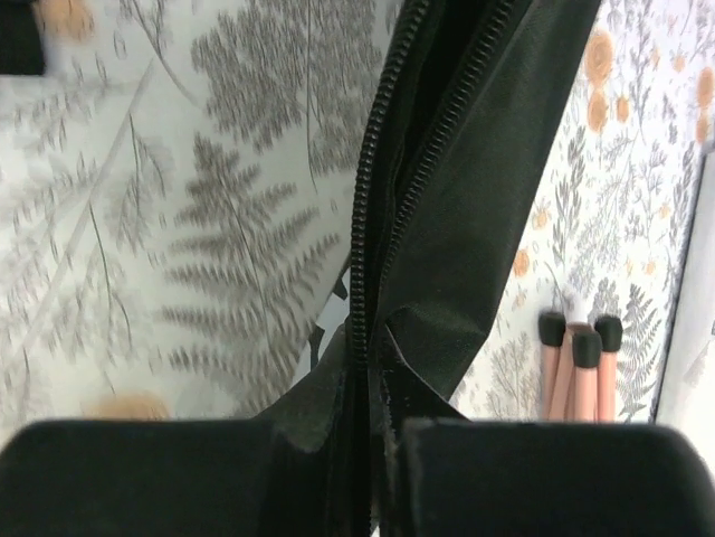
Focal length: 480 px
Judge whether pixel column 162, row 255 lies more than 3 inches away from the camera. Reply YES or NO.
YES.

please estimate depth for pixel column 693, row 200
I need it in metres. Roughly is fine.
Around 0.51 metres.

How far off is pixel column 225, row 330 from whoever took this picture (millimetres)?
Around 236 millimetres.

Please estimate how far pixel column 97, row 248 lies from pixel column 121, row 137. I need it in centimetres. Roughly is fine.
Around 5 centimetres.

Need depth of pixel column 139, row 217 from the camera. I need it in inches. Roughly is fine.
Around 8 inches.

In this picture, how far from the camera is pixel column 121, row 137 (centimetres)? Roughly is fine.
Around 20 centimetres.

